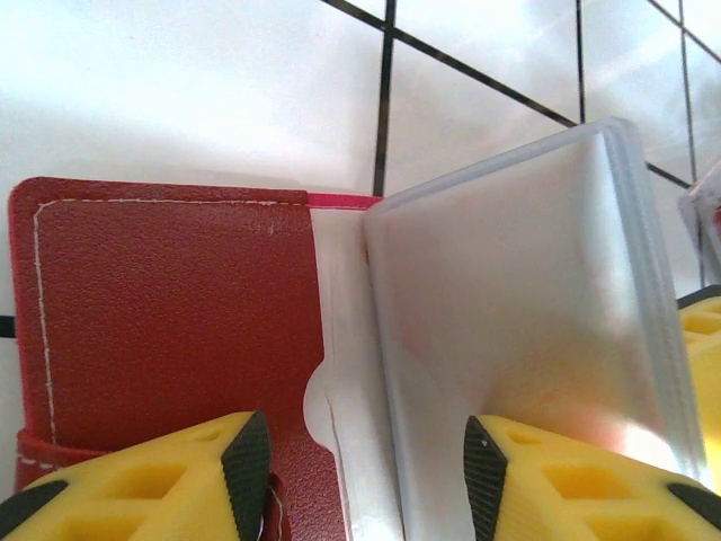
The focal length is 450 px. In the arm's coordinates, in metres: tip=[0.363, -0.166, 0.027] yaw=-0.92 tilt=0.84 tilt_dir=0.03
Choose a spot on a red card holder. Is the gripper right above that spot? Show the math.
Red card holder: at (169, 317)
Where the gripper would land: (323, 424)
Gap right in the image ≈ -0.038 m
Gap up in the image ≈ 0.025 m
Image right, in the arm's axes = (cos(yaw), sin(yaw)) = (cos(-0.92), sin(-0.92)) = (0.606, -0.796)
Image up, in the arm's axes = (-sin(yaw), cos(yaw)) = (0.796, 0.606)
Move = gap right × image right + gap up × image up = -0.038 × (0.606, -0.796) + 0.025 × (0.796, 0.606) = (-0.003, 0.045) m
New position = tip + move = (0.363, -0.166) + (-0.003, 0.045) = (0.360, -0.121) m
Distance to move = √((-0.003)² + 0.045²) = 0.045 m
Lined up (within 0.02 m)? 0.045 ≥ 0.02, so no
